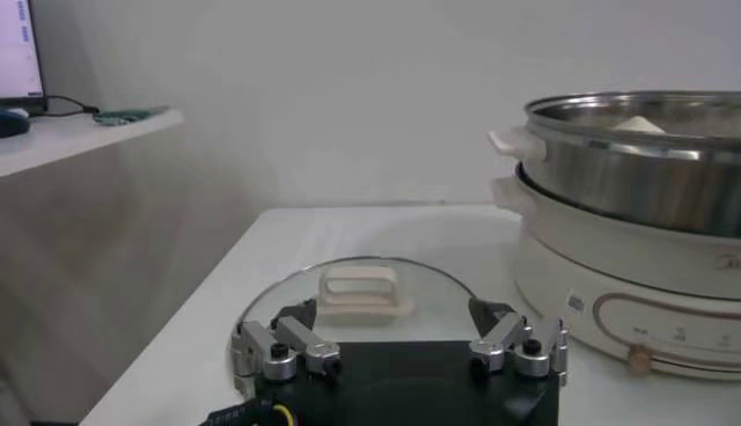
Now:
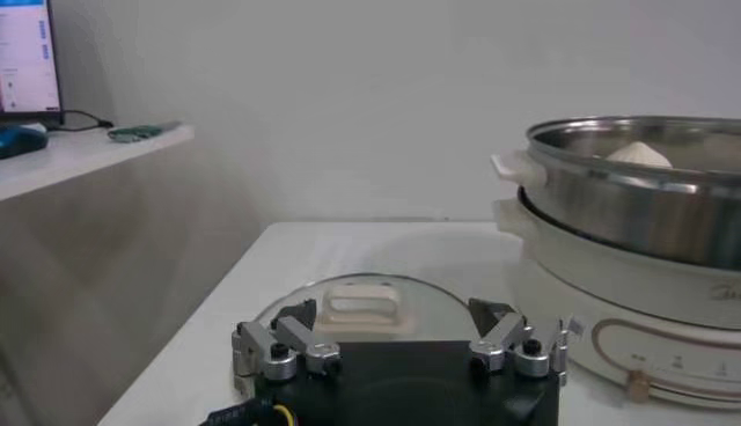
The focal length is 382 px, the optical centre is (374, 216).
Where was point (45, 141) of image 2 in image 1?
[28, 126]
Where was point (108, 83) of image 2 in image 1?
[93, 68]
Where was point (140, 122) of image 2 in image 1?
[127, 106]
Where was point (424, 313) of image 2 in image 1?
[422, 294]
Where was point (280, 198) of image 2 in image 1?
[274, 184]
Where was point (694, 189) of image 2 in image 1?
[696, 155]
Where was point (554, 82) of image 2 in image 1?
[550, 60]
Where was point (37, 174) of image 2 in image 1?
[19, 156]
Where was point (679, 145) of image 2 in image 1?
[678, 119]
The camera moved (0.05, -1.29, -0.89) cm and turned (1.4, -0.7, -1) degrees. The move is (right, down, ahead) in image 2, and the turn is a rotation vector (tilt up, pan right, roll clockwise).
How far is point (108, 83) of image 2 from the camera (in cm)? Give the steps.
Same point in image 1: (93, 68)
Lens distortion: small
Corrected for the turn = (93, 68) rotated by (-1.4, 0.7, 1) degrees = (105, 75)
Disparity in y = 75 - 83 = -8 px, too small to triangulate
Depth ~ 73.2 cm
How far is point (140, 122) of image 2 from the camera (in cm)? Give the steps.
Same point in image 1: (127, 106)
Lens distortion: small
Corrected for the turn = (127, 106) rotated by (-1.4, 0.7, 1) degrees = (137, 113)
Disparity in y = 113 - 122 = -9 px, too small to triangulate
Depth ~ 75.5 cm
